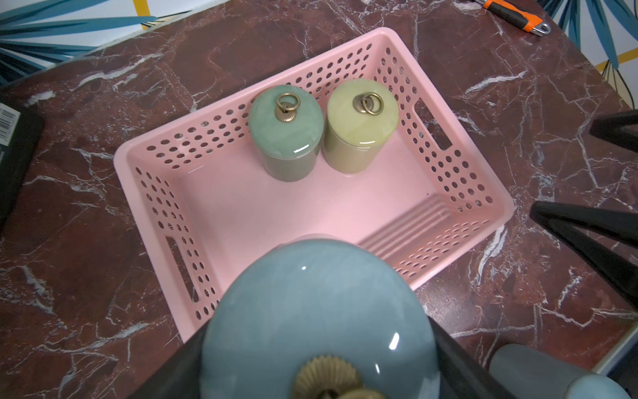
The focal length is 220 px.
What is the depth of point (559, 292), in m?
0.307
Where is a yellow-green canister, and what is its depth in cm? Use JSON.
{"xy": [359, 124], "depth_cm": 23.3}
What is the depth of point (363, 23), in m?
0.382
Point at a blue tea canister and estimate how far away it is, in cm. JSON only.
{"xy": [317, 310], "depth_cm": 6.6}
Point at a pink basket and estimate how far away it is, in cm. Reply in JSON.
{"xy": [149, 193], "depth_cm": 22.6}
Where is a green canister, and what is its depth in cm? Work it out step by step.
Pixel: (286, 131)
Edges: (255, 145), (324, 118)
Size in the image = √((324 − 255)² + (145 − 118)²) = 74 px
Physical size ≈ 7.6 cm
Distance from the camera = focal length × physical size ÷ size in the image = 220 × 7.6 ÷ 74 = 22.6 cm
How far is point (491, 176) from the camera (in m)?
0.244
